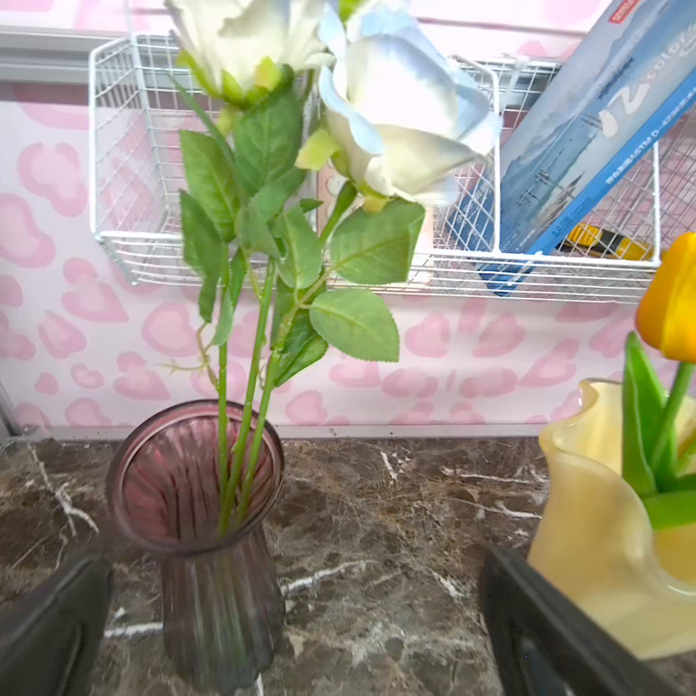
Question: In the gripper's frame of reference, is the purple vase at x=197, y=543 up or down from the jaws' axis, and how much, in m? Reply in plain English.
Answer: The up/down move of the end effector in its own frame that lines it up with the purple vase at x=197, y=543 is 0.079 meters down.

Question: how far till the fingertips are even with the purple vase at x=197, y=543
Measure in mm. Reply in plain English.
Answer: The forward offset of the purple vase at x=197, y=543 from the gripper's fingertips along the tool axis is 68 millimeters.

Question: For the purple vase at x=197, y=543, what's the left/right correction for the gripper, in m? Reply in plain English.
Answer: Centering the tool tip on the purple vase at x=197, y=543 calls for a sideways translation of 0.048 meters left.

